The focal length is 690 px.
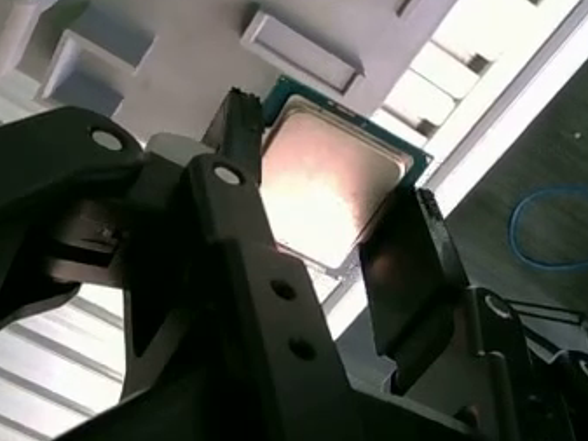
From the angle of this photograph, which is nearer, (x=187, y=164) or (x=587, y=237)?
(x=187, y=164)

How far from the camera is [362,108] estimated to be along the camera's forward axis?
1.105 feet

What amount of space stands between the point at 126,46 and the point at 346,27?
9.9 centimetres

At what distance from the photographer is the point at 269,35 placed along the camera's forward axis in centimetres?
31.0

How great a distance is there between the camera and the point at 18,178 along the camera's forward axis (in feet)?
0.295

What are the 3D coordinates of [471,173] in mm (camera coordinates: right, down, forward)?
(93, -25, 362)

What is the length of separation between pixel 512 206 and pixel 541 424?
1.320 meters

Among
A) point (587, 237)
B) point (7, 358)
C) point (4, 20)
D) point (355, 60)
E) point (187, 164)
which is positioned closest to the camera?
point (187, 164)

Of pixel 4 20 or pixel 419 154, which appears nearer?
pixel 419 154

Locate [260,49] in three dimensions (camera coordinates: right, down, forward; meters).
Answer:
(-0.015, -0.077, 0.312)

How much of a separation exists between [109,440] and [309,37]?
273 mm

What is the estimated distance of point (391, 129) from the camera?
352 millimetres

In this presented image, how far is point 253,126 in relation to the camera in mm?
135

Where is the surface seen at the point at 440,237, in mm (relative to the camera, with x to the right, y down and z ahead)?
(29, 3, 138)

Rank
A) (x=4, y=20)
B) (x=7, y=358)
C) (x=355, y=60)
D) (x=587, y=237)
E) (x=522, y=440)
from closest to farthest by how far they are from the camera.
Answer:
1. (x=522, y=440)
2. (x=4, y=20)
3. (x=355, y=60)
4. (x=7, y=358)
5. (x=587, y=237)

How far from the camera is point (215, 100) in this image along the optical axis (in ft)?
1.101

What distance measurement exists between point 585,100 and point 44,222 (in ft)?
4.194

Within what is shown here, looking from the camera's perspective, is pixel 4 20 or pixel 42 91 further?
pixel 42 91

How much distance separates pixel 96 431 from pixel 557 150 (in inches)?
52.32

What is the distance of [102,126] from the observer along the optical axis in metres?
0.109

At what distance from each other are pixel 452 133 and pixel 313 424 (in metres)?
0.298

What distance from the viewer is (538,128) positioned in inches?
49.70

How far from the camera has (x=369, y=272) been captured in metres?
0.154
